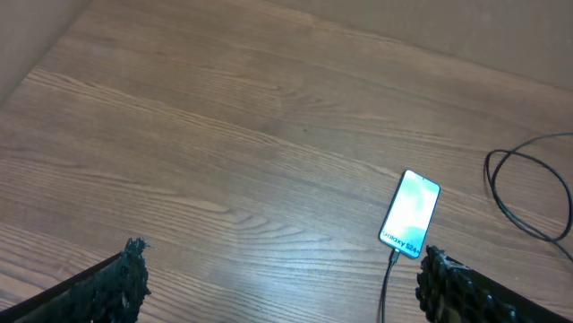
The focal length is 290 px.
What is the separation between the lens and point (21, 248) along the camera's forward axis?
43.9 centimetres

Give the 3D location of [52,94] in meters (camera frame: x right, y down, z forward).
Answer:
(-0.451, -0.129, 0.553)

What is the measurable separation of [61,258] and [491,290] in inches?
21.82

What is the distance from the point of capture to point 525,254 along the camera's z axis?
0.541 m

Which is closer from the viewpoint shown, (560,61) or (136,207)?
(136,207)

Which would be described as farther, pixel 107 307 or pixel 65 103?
pixel 65 103

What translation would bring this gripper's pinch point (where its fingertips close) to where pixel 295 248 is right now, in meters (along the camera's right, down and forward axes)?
(0.015, 0.111, 0.396)

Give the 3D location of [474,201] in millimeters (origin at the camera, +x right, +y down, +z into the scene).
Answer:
(370, 78, 572)

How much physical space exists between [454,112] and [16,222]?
86.1 cm

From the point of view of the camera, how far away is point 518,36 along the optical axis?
26.05 inches

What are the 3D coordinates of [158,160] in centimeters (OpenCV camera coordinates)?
(-23.2, -0.3, 52.4)

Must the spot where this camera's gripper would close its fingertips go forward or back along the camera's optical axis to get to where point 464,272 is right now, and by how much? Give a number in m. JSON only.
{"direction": "back", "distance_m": 0.019}

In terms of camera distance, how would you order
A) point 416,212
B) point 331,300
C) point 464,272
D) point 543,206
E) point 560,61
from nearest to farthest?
point 464,272 < point 331,300 < point 416,212 < point 543,206 < point 560,61

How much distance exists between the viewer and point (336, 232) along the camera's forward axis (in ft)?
1.674

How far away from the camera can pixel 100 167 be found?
0.505 m

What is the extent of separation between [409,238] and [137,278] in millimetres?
514

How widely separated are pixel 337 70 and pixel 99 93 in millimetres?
501

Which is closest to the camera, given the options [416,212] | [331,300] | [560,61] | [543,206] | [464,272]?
[464,272]

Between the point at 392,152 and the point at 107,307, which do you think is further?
the point at 392,152

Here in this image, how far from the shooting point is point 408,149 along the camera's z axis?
1.985 ft

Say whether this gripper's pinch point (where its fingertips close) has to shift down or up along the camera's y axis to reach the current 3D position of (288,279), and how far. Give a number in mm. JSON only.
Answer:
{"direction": "down", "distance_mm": 155}

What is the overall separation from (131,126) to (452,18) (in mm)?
736

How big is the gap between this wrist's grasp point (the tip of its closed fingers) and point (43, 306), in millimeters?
61

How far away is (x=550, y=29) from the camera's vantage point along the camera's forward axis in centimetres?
63.4

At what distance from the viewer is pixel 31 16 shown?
55.4cm

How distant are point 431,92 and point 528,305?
2.328 feet

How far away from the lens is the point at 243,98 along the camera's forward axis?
1.986 feet
